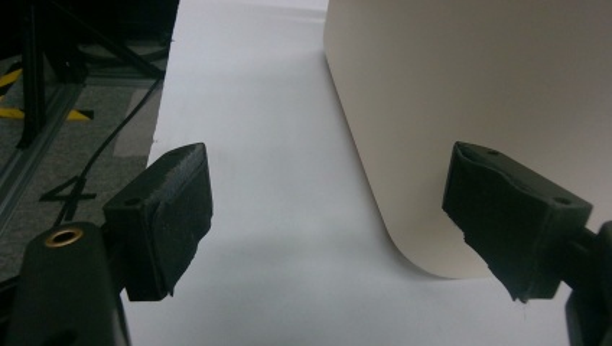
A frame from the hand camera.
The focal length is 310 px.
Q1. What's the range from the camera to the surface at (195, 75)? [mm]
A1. Looks like 248 mm.

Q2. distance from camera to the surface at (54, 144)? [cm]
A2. It's about 98.8 cm away.

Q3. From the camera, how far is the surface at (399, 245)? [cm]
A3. Depth: 16.4 cm.

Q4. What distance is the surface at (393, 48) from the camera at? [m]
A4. Estimated at 0.165 m.

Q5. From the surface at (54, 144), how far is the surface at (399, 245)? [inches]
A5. Looks like 46.9 in.

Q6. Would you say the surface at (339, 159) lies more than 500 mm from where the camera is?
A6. nope

